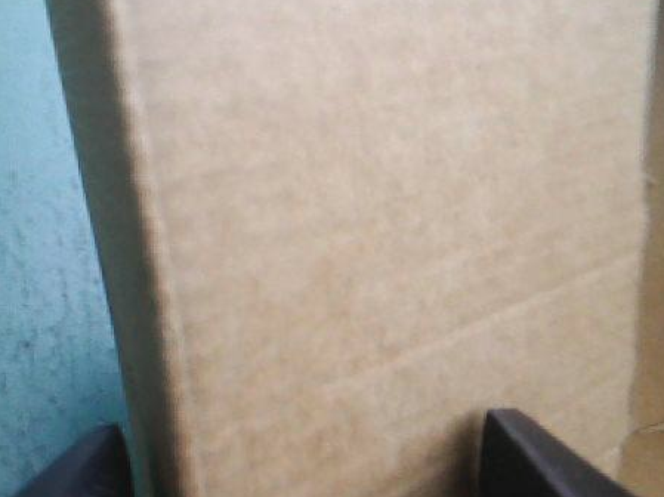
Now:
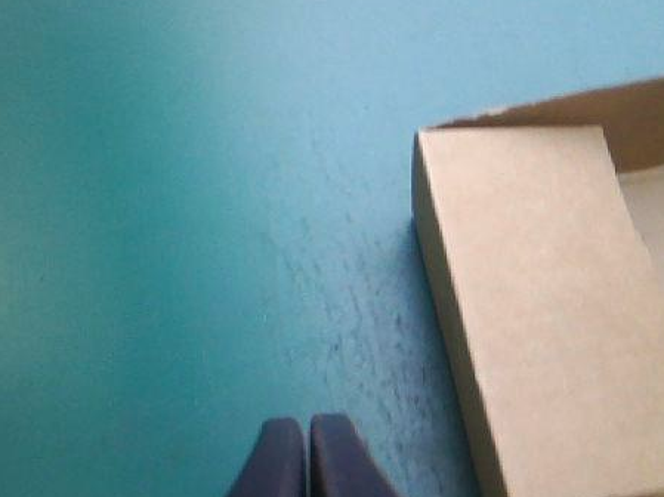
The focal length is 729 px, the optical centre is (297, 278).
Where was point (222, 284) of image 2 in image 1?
out of view
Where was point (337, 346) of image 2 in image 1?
[29, 342]
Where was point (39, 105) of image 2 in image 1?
out of view
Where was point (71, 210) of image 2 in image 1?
out of view
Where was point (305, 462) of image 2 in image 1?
on the gripper
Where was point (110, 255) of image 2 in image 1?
out of view
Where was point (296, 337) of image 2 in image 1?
out of view
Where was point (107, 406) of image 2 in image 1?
out of view
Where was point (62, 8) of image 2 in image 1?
out of view
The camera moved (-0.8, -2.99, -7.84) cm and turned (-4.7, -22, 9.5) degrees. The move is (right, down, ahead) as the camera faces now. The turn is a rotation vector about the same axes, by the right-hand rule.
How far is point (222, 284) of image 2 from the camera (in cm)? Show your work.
Same point in image 1: out of view, so can't triangulate
Estimated depth ≈ 43.0 cm
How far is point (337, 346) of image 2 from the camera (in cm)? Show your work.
Same point in image 1: (29, 342)
Lens distortion: small
With the camera's turn undone = (29, 342) rotated by (4.7, 22, -9.5) degrees = (328, 298)
Disparity in y = 298 - 346 = -48 px
Pixels from centre = 298 - 278 = 20 px
Depth = (focal length * move down - pixels from centre * move ahead) / disparity = (729 * (-2.99) - 20 * (-7.84)) / (-48) = (-2179.71 - (-156.8)) / (-48) = -2022.91 / (-48) = 42.1 cm
